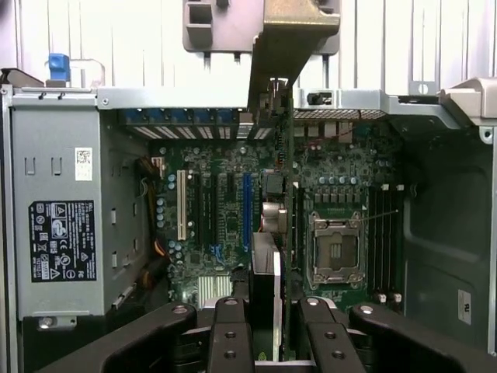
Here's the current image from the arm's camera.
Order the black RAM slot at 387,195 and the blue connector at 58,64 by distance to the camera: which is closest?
The blue connector
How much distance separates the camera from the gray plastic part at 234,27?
39.8cm
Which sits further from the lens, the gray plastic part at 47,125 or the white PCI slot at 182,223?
The white PCI slot
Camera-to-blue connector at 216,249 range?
38.0cm
